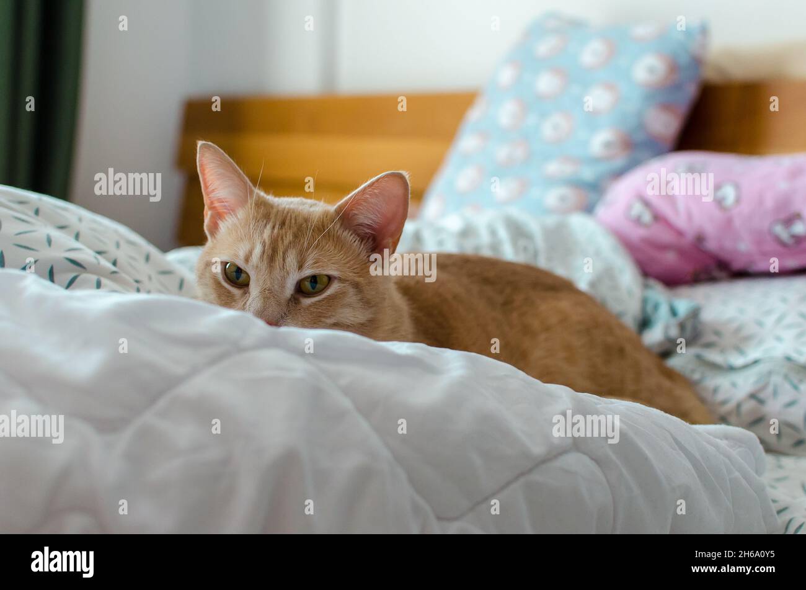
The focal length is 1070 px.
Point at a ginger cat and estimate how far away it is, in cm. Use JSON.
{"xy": [438, 311], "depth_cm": 72.6}
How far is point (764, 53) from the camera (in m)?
1.03
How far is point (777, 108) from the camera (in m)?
0.99
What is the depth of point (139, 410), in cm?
44.1
